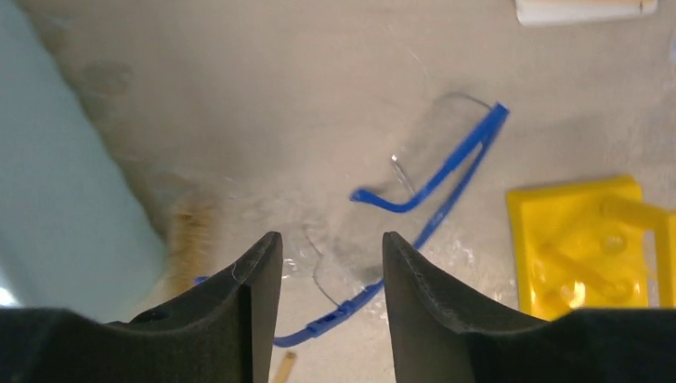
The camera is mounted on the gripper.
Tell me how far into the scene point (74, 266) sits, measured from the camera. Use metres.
0.187 m.

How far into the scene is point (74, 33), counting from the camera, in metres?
0.274 m.

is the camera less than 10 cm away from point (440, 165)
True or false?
False.

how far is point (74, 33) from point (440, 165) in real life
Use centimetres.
26.4 cm.

